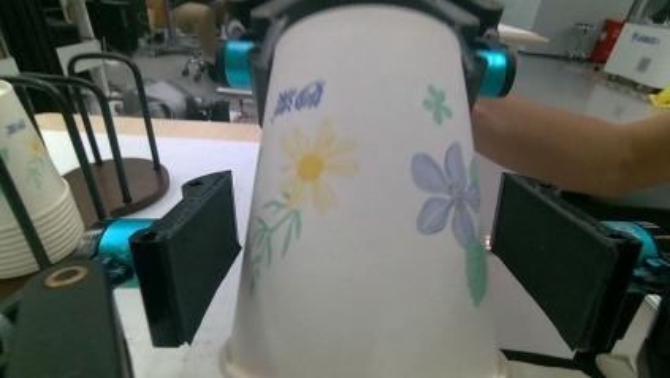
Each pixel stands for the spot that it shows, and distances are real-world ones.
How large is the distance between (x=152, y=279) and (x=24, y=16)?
1429 millimetres

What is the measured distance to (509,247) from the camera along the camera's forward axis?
96 millimetres

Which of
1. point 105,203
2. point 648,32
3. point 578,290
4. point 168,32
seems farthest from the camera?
point 648,32

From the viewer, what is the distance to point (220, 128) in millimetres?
549

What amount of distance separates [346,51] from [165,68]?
11.500 ft

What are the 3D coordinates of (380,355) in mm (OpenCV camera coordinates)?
(10, 36, 74)

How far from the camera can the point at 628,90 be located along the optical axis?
3944mm

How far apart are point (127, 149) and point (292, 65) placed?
0.430 metres

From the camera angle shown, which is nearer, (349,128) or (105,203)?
(349,128)

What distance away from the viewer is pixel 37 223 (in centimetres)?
23.4

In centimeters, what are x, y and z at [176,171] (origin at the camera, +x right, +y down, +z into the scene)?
(-18.8, -2.1, 40.6)

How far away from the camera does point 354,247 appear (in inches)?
3.09

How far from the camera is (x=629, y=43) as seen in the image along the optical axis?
3978mm

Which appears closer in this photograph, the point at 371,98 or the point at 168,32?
the point at 371,98

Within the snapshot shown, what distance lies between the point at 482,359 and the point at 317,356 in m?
0.039

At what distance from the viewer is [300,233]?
0.082m

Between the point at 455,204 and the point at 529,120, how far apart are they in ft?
0.870

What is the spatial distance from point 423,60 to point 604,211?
15.01 inches

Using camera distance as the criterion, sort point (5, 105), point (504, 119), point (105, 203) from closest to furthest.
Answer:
point (5, 105) → point (504, 119) → point (105, 203)

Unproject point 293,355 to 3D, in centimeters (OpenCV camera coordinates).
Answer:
(-0.9, 3.7, 7.6)

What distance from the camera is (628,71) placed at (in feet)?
12.989

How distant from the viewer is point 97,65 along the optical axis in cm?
240.5

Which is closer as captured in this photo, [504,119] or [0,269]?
[0,269]
